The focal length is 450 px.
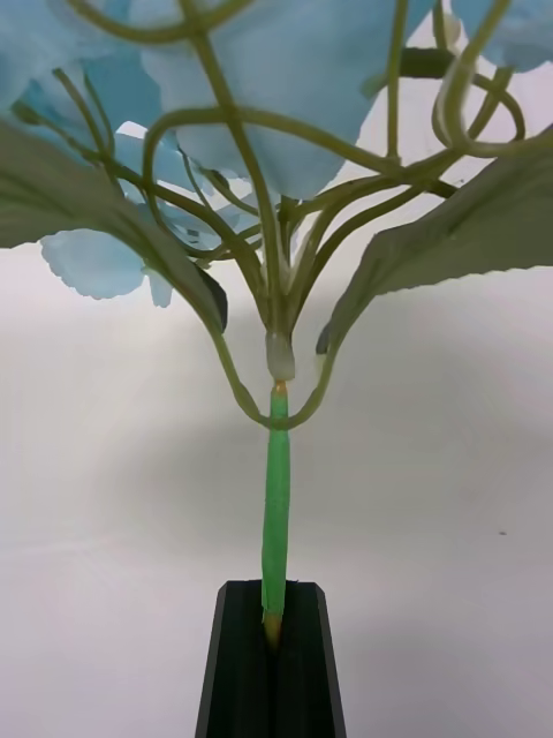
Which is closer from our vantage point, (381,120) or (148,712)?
(148,712)

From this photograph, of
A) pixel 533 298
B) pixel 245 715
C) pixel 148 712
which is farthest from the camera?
pixel 533 298

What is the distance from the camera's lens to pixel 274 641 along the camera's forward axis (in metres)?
0.086

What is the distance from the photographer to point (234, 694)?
7.4 cm

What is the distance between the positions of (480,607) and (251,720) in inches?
6.64

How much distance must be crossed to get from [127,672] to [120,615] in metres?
0.024

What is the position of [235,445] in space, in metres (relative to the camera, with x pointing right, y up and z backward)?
(-0.018, -0.036, -0.214)

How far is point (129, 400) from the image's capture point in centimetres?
21.8

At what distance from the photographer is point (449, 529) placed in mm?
206

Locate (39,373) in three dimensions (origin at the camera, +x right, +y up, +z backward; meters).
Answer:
(-0.115, -0.002, -0.221)

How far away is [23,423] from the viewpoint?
8.51 inches

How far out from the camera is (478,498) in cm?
20.9

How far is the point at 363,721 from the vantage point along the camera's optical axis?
0.629 ft

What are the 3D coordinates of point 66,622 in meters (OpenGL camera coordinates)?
(-0.093, -0.113, -0.200)

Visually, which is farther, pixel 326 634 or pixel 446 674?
pixel 446 674

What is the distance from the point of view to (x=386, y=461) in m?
0.212

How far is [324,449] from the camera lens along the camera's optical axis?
8.41 inches

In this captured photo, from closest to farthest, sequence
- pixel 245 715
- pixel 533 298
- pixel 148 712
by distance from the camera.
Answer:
pixel 245 715, pixel 148 712, pixel 533 298

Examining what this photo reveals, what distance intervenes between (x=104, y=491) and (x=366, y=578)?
12.7 cm

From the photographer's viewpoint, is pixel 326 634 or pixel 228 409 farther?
pixel 228 409

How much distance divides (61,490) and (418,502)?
0.546 feet

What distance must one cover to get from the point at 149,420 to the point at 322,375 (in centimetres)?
8.6

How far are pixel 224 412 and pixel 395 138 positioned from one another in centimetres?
17.4
